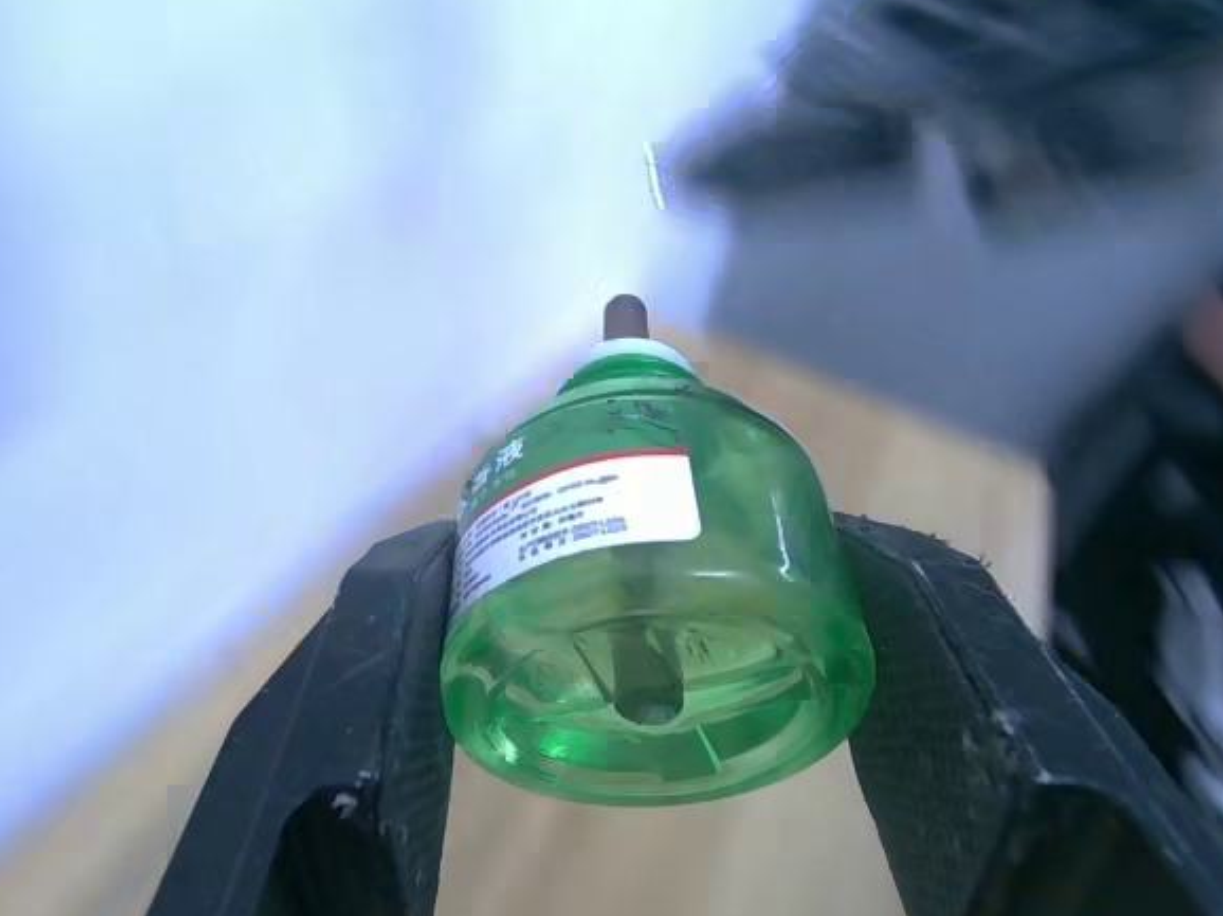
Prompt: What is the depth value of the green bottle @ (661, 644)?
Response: It's 3.0 in away.

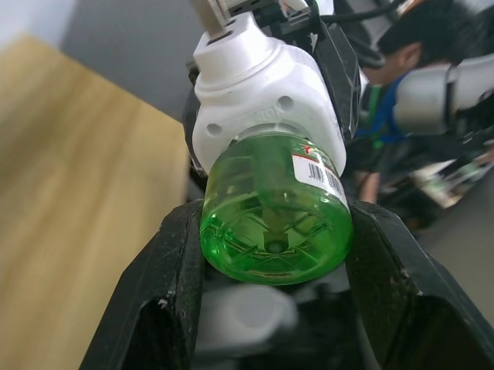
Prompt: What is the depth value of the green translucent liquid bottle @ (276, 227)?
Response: It's 3.1 in away.

